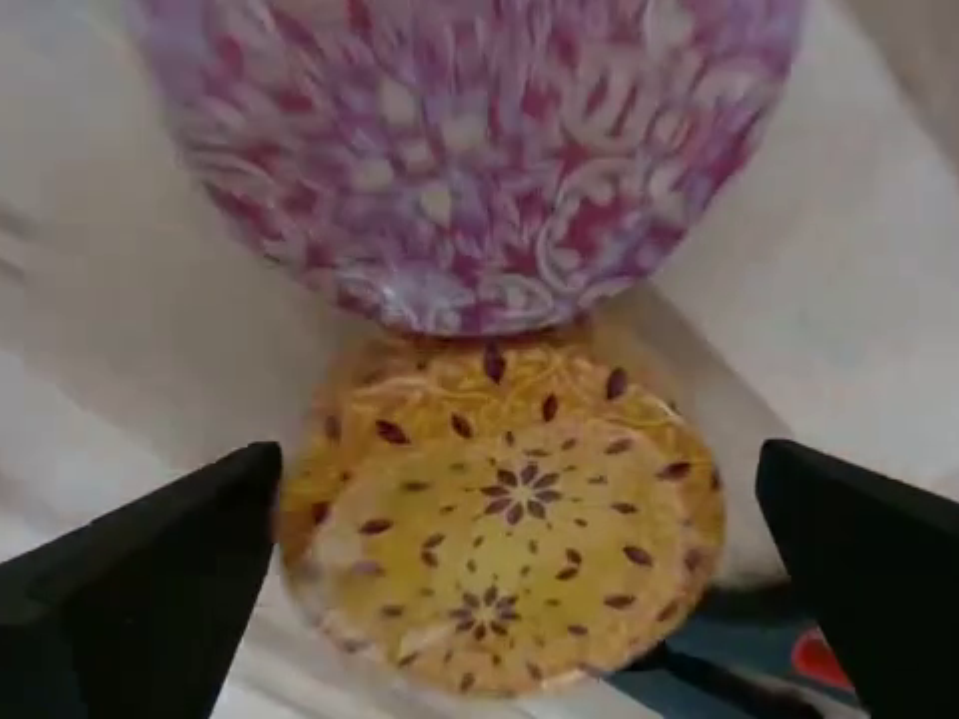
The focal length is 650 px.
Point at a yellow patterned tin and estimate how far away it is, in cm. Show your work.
Pixel: (502, 522)
Opposite edges: (276, 523), (725, 500)
Apparent size = sqrt((725 - 276)^2 + (523 - 500)^2) = 450 px
Real size ≈ 5.8 cm
Depth = focal length * real size / apparent size = 650 * 5.8 / 450 = 8.4 cm
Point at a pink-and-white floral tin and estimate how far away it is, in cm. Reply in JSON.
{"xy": [472, 148], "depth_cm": 6.0}
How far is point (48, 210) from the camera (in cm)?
10.2
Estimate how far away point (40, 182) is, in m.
0.100
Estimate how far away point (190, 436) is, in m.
0.120
